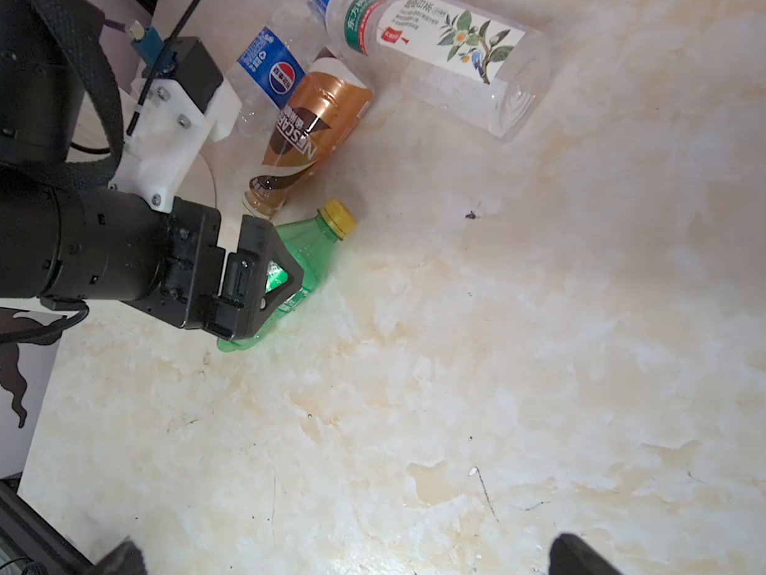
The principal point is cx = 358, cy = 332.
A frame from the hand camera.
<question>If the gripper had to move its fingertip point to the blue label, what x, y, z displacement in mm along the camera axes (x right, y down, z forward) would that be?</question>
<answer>(-71, -283, 307)</answer>
